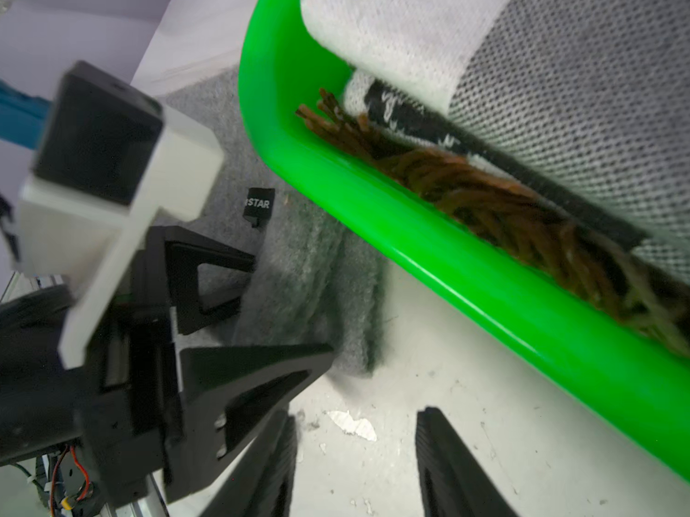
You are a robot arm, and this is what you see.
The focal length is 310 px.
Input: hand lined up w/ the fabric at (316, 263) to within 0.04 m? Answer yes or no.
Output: yes
